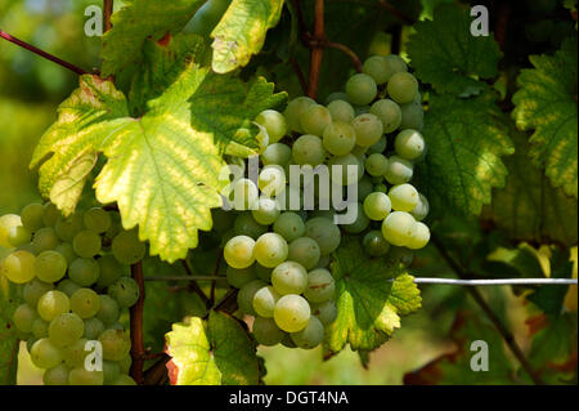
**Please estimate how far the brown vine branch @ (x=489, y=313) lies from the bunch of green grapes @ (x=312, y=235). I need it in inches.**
8.9 inches.

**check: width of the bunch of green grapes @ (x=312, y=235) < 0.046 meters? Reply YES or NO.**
NO.

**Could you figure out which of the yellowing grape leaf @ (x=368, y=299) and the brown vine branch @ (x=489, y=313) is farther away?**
The brown vine branch.

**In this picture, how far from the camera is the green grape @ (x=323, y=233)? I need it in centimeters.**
44.0 centimeters.

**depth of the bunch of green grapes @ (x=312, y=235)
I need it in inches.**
17.3 inches.

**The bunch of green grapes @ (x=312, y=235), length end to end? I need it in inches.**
5.5 inches.

